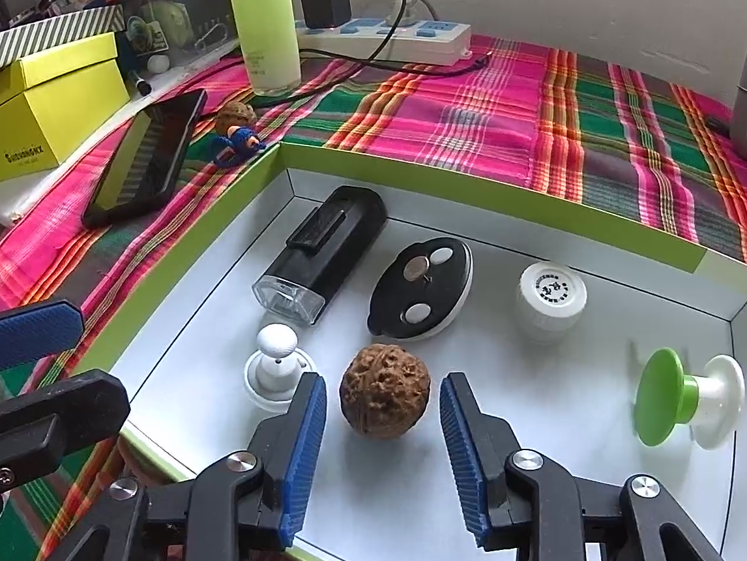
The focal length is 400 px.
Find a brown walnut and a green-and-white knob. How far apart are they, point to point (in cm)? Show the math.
Brown walnut: pixel (384, 398), depth ≈ 11.3 cm
Green-and-white knob: pixel (682, 395), depth ≈ 9.4 cm
Gap across the image ≈ 9.2 cm
Depth gap = 11.3 − 9.4 = 1.9 cm
Total distance = √(gap across the image² + depth gap²) = √(9.2² + 1.9²) = 9.4 cm
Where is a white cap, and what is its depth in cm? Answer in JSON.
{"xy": [552, 294], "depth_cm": 13.4}
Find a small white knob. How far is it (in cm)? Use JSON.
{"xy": [278, 369], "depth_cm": 12.5}
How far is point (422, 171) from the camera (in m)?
0.163
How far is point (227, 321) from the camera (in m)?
0.162
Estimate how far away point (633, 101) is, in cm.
27.7
